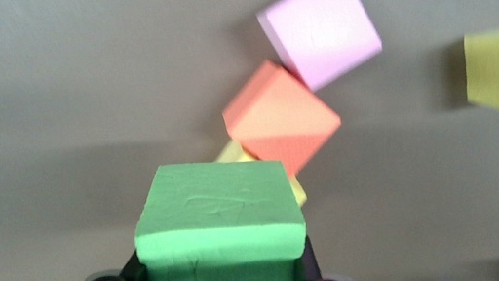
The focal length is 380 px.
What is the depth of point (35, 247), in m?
0.341
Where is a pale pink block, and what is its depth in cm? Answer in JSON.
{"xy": [320, 29], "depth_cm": 26.0}
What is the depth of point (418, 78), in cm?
33.9
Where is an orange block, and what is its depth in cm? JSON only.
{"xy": [279, 121], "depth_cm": 27.2}
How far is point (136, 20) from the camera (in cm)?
30.3
